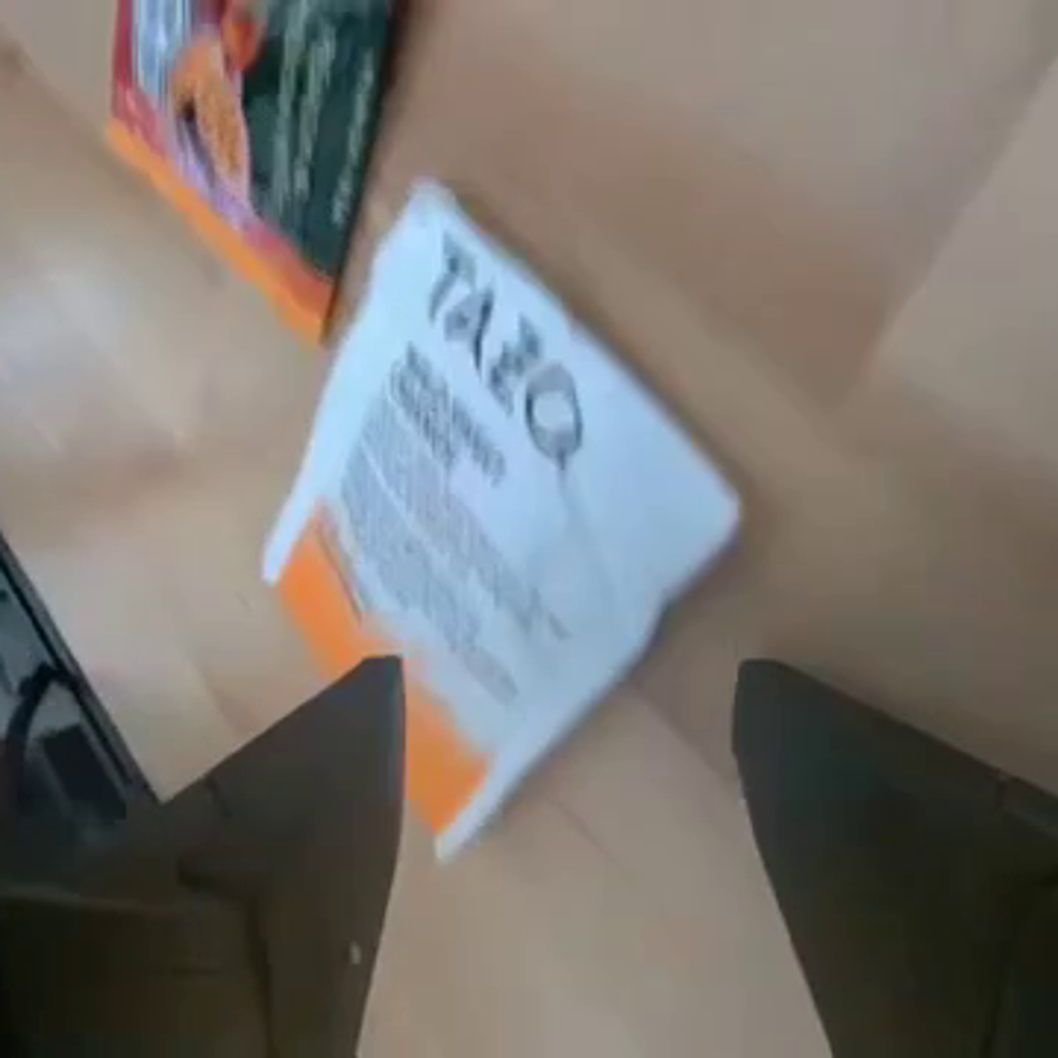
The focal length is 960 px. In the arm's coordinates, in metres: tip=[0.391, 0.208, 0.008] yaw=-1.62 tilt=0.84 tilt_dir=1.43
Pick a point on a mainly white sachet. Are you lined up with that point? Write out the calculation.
Mainly white sachet: pixel (501, 504)
Going straight down, the gripper lands at: (657, 665)
Offset right in the picture ≈ -0.024 m
Offset up in the picture ≈ 0.017 m
Picture right, in the arm's axes = (cos(yaw), sin(yaw)) = (cos(-1.62), sin(-1.62)) = (-0.049, -0.999)
Picture up, in the arm's axes = (-sin(yaw), cos(yaw)) = (0.999, -0.049)
Move = offset right × picture right + offset up × picture up = -0.024 × (-0.049, -0.999) + 0.017 × (0.999, -0.049) = (0.018, 0.023) m
Target = tip + move = (0.391, 0.208) + (0.018, 0.023) = (0.409, 0.231) m
Length of the move = √(0.018² + 0.023²) = 0.029 m
Lined up (within 0.02 m)? 0.029 ≥ 0.02, so no
